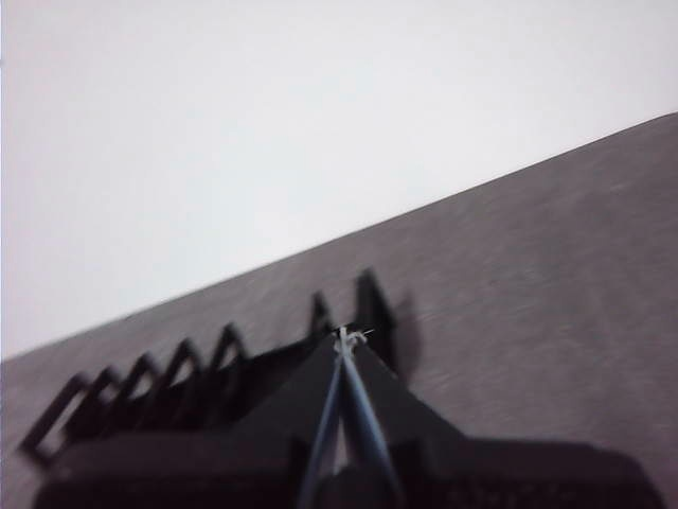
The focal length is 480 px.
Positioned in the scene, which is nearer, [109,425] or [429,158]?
[109,425]

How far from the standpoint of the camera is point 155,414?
0.564 metres

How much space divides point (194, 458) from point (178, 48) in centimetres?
76.2

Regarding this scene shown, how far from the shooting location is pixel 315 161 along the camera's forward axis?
78.2 centimetres

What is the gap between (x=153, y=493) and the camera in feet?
0.174

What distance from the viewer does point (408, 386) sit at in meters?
0.455

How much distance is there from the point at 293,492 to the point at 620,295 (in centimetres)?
46.0

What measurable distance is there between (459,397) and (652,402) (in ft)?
0.471

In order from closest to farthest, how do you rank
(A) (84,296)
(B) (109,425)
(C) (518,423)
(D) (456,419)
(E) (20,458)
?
1. (C) (518,423)
2. (D) (456,419)
3. (B) (109,425)
4. (E) (20,458)
5. (A) (84,296)

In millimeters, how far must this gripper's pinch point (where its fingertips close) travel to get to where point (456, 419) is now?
303

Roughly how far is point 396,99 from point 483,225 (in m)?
0.234

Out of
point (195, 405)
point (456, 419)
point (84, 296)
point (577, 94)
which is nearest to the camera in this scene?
point (456, 419)

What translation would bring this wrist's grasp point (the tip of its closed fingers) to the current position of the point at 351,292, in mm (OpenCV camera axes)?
(5, 28, 525)

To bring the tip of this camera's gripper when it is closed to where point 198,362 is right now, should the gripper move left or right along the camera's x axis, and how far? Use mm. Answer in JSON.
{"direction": "left", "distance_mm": 184}

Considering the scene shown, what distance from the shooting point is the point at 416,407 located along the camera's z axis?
0.296 feet

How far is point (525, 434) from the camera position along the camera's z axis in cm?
36.2

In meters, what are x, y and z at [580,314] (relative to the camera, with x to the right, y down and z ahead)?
(0.215, 0.057, 0.444)

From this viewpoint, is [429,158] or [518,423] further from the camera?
[429,158]

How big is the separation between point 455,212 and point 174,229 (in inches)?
19.24

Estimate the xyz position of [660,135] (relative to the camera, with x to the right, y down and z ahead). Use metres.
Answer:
(0.442, -0.166, 0.677)

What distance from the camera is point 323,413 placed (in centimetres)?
8.9

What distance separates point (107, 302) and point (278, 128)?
1.614 ft

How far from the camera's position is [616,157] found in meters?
0.673

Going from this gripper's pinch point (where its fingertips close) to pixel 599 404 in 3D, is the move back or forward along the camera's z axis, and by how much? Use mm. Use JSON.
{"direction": "forward", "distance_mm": 224}

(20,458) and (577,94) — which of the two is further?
(577,94)

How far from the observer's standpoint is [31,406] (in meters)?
0.752

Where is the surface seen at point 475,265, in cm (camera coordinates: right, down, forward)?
(15.7, 1.6, 58.6)
